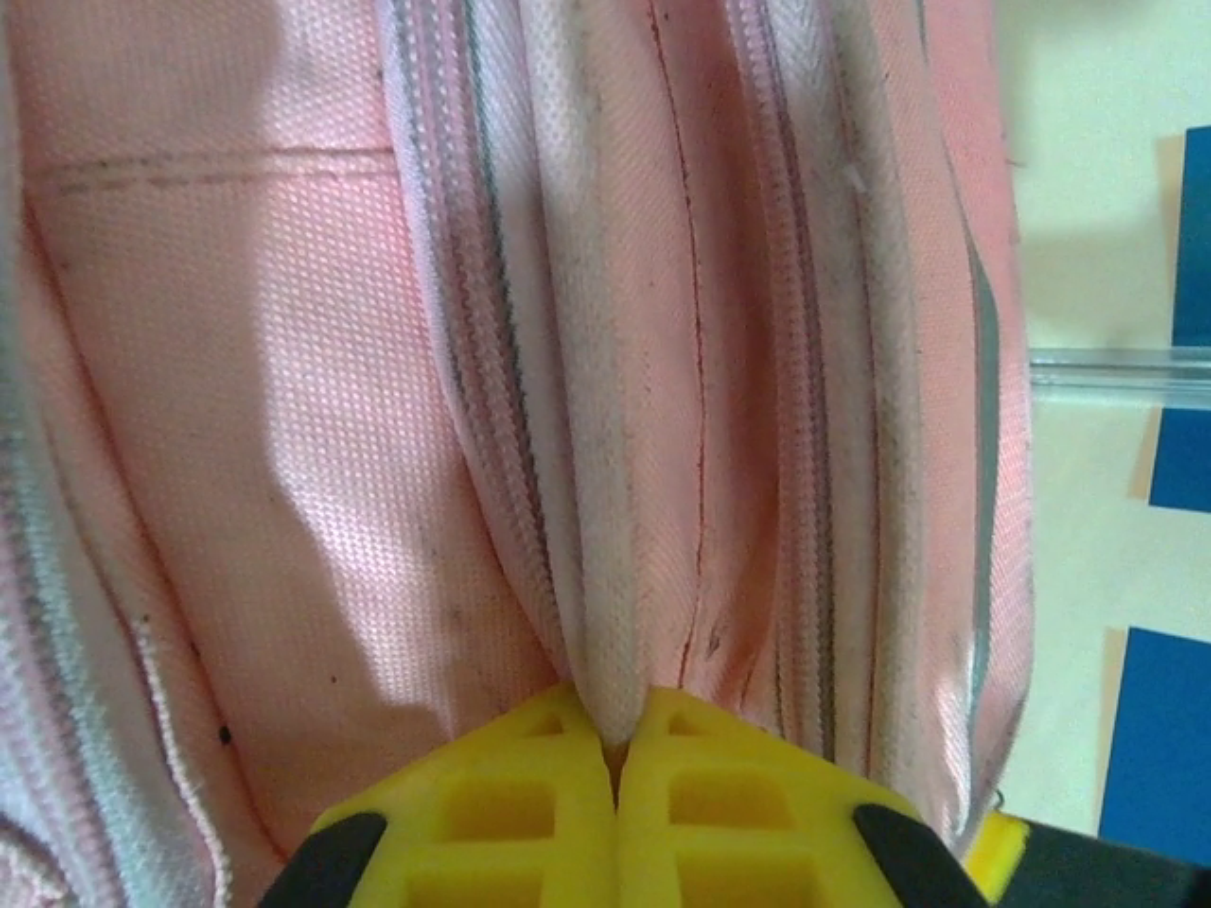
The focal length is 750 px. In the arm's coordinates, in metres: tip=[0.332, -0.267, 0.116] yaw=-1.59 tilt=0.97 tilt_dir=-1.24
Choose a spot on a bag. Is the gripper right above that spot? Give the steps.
Bag: pixel (477, 350)
Where the gripper would land: (483, 679)
Error right in the picture ≈ -0.017 m
Error up in the picture ≈ 0.048 m
Picture right, in the arm's axes = (cos(yaw), sin(yaw)) = (cos(-1.59), sin(-1.59)) = (-0.019, -1.000)
Picture up, in the arm's axes = (-sin(yaw), cos(yaw)) = (1.000, -0.019)
Move = error right × picture right + error up × picture up = -0.017 × (-0.019, -1.000) + 0.048 × (1.000, -0.019) = (0.048, 0.016) m
Goal = tip + move = (0.332, -0.267) + (0.048, 0.016) = (0.380, -0.251) m
Distance to move = √(0.048² + 0.016²) = 0.051 m
Lined up (within 0.02 m)? 0.051 ≥ 0.02, so no
